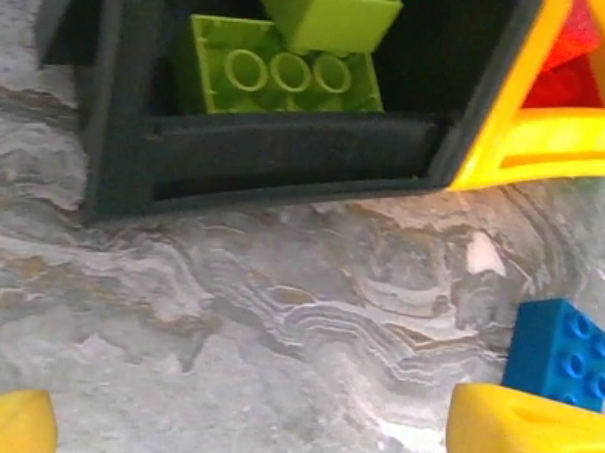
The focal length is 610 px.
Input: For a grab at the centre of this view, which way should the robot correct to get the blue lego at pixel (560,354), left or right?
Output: Right.
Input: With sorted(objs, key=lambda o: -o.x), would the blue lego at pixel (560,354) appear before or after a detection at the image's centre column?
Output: Before.
